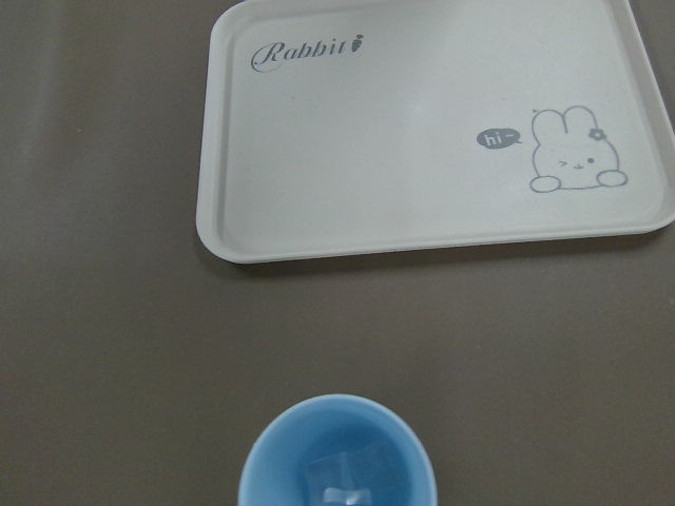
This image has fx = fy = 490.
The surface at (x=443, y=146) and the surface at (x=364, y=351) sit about 148 mm from each other.
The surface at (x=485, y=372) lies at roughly 275 mm from the camera.
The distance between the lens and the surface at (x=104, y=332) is 309 mm.
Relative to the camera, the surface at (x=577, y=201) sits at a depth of 304 mm.
